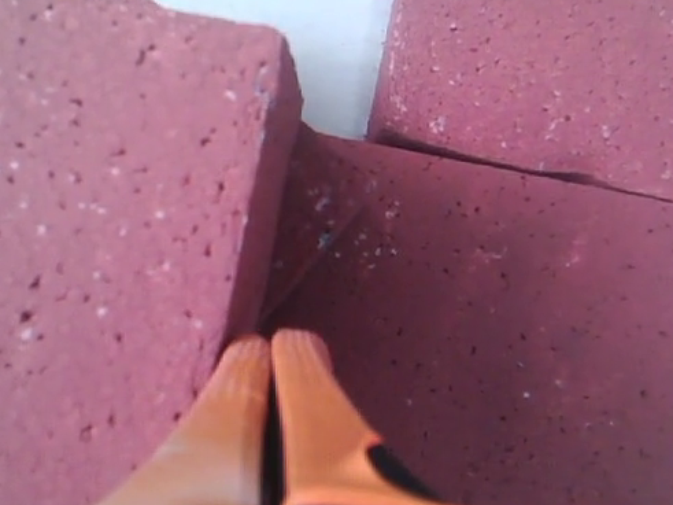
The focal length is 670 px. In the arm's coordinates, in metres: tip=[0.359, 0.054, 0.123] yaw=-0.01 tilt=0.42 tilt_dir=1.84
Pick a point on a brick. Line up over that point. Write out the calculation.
Brick: at (65, 166)
Spot straight below the gripper: (307, 317)
Error right in the image: about -0.040 m
Error up in the image: about 0.038 m
Image right, in the arm's axes = (cos(yaw), sin(yaw)) = (cos(-0.01), sin(-0.01)) = (1.000, -0.010)
Image up, in the arm's axes = (-sin(yaw), cos(yaw)) = (0.010, 1.000)
Move = error right * image right + error up * image up = -0.040 * (1.000, -0.010) + 0.038 * (0.010, 1.000) = (-0.040, 0.038) m
Target = tip + move = (0.359, 0.054) + (-0.040, 0.038) = (0.319, 0.092) m
Distance to move = sqrt((-0.040)^2 + 0.038^2) = 0.055 m
Lined up already (within 0.02 m)? 0.055 >= 0.02, so no
